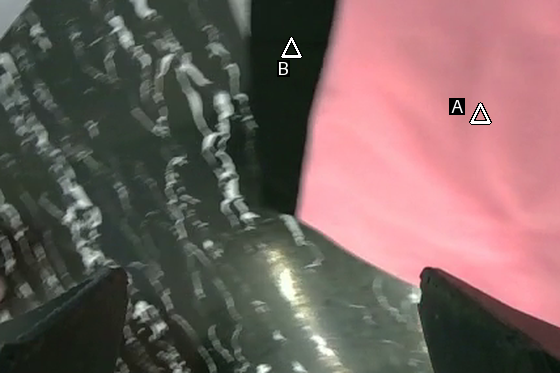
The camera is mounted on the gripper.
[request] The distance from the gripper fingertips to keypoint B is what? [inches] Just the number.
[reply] 8.1
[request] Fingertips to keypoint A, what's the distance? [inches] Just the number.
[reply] 6.1
